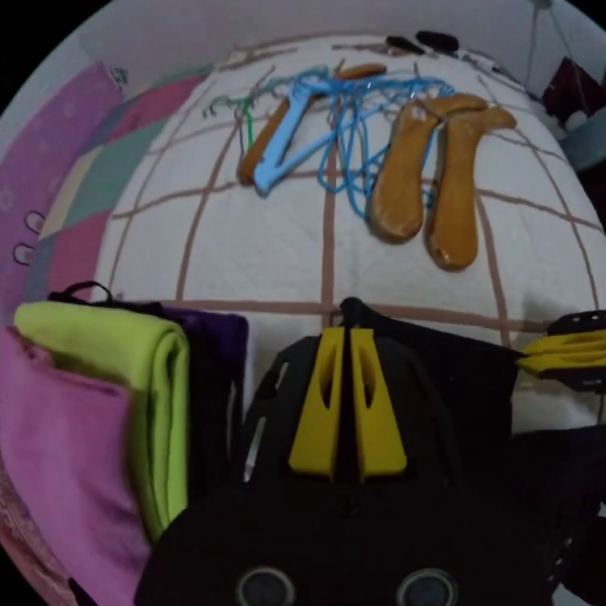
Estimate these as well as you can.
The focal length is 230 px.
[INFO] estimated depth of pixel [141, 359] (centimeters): 10.5
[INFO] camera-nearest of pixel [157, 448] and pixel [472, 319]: pixel [157, 448]
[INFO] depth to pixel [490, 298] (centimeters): 19.9
